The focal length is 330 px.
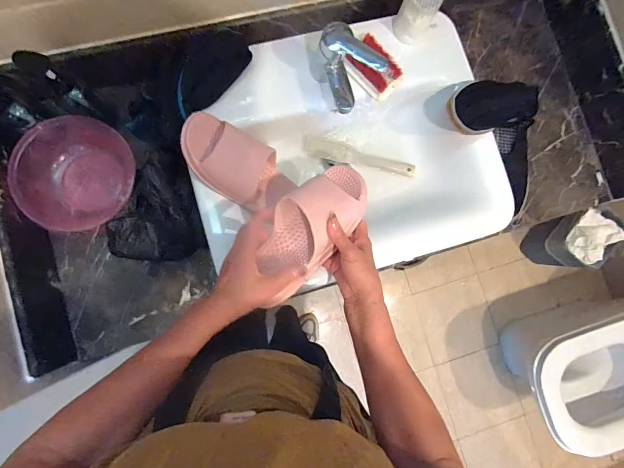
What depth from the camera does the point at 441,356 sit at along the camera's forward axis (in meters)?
1.178

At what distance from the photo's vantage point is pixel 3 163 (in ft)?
1.654

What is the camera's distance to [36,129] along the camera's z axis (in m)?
0.519

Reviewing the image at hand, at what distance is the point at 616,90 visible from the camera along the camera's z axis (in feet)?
1.967

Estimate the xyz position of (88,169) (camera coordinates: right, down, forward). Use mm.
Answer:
(-392, -113, 573)

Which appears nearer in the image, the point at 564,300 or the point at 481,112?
the point at 481,112

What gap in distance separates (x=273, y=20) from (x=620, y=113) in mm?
653

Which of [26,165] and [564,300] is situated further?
[564,300]

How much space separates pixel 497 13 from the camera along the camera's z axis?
2.192 feet

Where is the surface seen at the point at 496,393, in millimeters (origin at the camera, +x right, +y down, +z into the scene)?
(643, 558, 1140)

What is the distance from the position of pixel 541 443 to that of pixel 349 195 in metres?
1.209

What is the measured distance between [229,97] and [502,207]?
0.483 metres

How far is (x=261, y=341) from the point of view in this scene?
101.5 centimetres

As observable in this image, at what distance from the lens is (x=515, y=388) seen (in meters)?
1.133

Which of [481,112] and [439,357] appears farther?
[439,357]

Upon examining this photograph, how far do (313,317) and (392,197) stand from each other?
0.639 meters

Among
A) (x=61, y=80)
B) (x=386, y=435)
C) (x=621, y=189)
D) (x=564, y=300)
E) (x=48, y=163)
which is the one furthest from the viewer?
(x=564, y=300)

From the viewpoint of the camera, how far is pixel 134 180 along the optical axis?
53.4 cm

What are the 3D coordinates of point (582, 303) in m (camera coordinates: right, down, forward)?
(0.934, 0.239, 1.129)

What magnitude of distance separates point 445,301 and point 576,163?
66.5cm

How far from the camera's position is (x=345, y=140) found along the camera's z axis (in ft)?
2.127

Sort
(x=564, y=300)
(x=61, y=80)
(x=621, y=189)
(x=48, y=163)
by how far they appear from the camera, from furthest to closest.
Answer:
(x=564, y=300), (x=621, y=189), (x=48, y=163), (x=61, y=80)

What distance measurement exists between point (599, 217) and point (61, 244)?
54.69 inches
